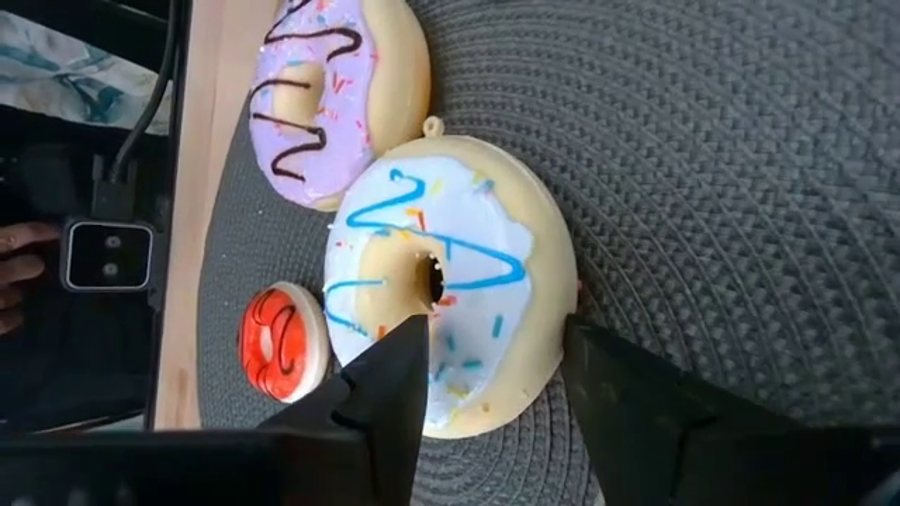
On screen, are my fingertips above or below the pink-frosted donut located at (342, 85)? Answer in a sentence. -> In the picture, the fingertips are below the pink-frosted donut located at (342, 85).
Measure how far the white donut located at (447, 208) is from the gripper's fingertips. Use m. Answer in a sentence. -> From the end effector fingertips to the white donut located at (447, 208) it is 0.034 m.
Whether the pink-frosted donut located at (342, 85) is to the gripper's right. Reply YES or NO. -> NO
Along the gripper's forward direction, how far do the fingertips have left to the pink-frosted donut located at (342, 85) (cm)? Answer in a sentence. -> The forward offset of the pink-frosted donut located at (342, 85) from the gripper's fingertips along the approach axis is 5.3 cm.
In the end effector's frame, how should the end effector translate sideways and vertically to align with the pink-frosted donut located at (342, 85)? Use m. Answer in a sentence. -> It's 0.047 m to the left and 0.055 m up in the gripper's frame.
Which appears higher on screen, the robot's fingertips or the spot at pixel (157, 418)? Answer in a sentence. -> In the photo, the robot's fingertips appear higher than the spot at pixel (157, 418).
